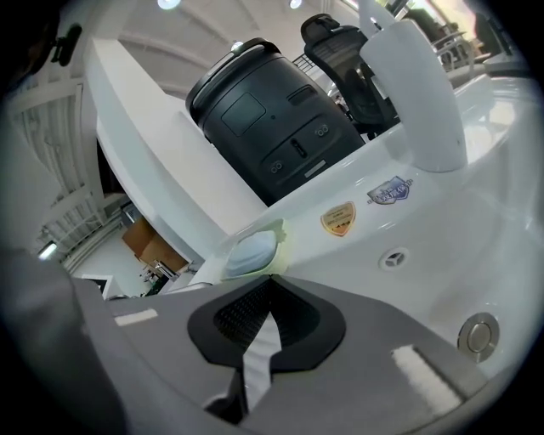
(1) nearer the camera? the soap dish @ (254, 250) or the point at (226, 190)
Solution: The soap dish @ (254, 250).
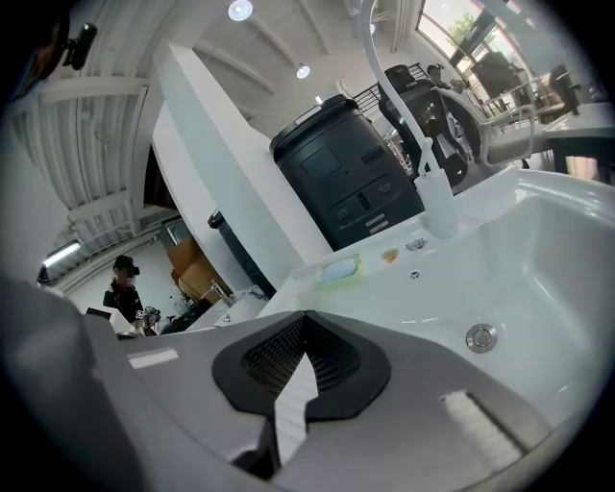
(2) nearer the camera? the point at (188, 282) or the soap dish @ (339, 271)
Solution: The soap dish @ (339, 271).
